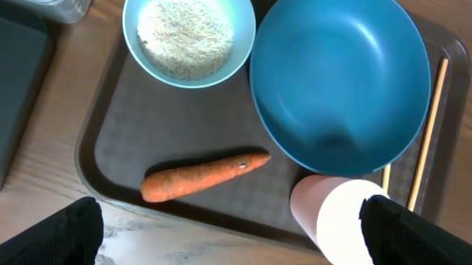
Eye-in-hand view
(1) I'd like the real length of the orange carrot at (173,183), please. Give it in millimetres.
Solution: 129 millimetres
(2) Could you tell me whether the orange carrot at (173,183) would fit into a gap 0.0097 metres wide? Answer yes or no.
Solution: no
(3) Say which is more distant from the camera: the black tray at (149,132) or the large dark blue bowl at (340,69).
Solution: the large dark blue bowl
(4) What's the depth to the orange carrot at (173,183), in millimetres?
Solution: 285 millimetres
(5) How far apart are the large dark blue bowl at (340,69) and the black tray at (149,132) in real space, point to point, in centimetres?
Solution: 22.3 centimetres
